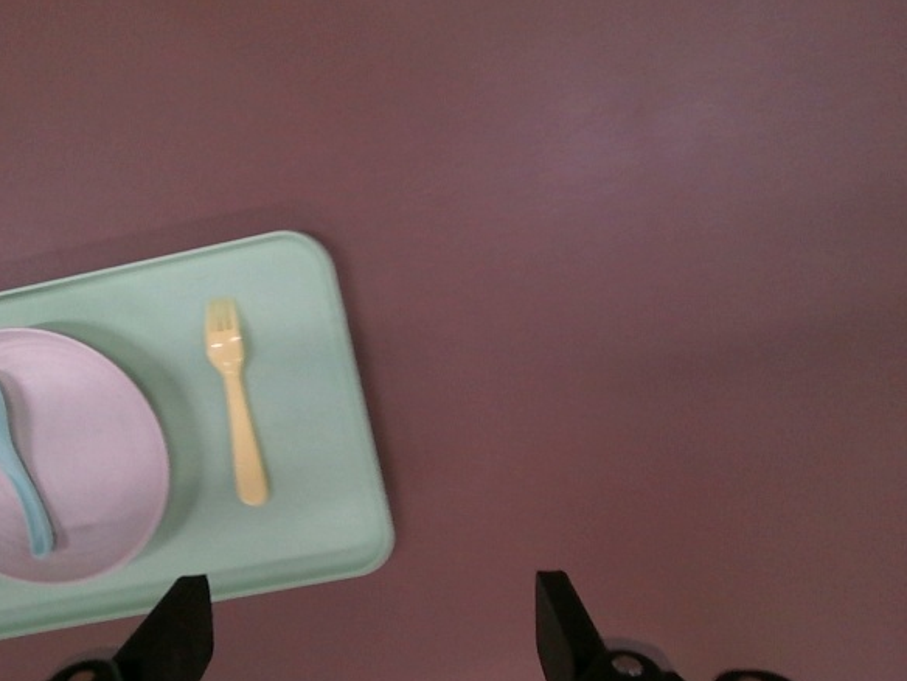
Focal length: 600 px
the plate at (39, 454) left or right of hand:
Left.
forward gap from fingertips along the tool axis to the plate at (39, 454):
28.7 centimeters.
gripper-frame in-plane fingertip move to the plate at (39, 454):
Left 26.9 centimeters / down 3.8 centimeters.
